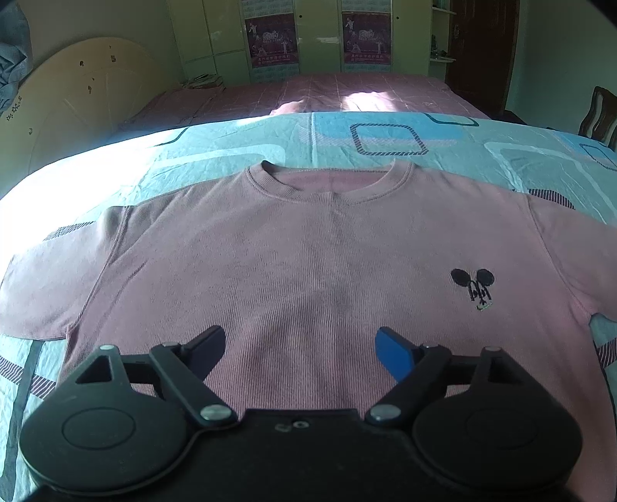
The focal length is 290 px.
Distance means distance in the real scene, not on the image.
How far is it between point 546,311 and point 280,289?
0.809 feet

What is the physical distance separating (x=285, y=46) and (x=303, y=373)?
2467 mm

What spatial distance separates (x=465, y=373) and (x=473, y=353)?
121 millimetres

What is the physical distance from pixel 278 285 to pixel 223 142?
1.025ft

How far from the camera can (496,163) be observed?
1.116 ft

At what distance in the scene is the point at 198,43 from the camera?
1786 mm

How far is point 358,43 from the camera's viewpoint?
178.9cm

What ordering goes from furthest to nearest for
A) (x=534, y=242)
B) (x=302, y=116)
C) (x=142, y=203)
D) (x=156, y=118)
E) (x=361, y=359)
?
(x=156, y=118), (x=302, y=116), (x=142, y=203), (x=534, y=242), (x=361, y=359)

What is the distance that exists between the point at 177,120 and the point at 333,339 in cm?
155.0

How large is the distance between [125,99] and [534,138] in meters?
1.920

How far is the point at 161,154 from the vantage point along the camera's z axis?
0.442m

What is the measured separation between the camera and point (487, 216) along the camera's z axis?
0.887 ft

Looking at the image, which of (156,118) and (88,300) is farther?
(156,118)

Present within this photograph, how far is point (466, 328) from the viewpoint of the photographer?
195mm

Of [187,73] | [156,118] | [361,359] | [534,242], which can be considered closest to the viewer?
[361,359]

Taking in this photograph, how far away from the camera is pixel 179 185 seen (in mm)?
367

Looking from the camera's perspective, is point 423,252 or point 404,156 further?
point 404,156

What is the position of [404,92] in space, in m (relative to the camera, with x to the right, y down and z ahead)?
(0.518, -0.862, 1.202)

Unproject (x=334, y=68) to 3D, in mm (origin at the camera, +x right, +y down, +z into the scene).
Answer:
(267, -1608, 1979)

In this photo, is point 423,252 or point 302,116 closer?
point 423,252

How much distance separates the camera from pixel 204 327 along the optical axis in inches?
8.52

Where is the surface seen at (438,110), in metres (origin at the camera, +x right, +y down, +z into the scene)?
(0.585, -0.654, 1.007)

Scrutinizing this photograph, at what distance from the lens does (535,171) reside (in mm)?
327
